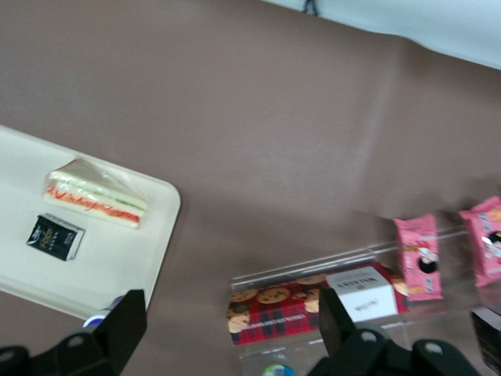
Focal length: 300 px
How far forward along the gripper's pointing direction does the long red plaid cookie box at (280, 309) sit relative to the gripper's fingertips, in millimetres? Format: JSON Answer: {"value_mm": 221}
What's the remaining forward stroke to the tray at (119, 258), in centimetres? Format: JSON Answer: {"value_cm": 34.2}
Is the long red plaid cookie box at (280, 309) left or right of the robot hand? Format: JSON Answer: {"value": "right"}
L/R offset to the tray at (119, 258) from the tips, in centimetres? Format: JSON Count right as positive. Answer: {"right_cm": -22.1}
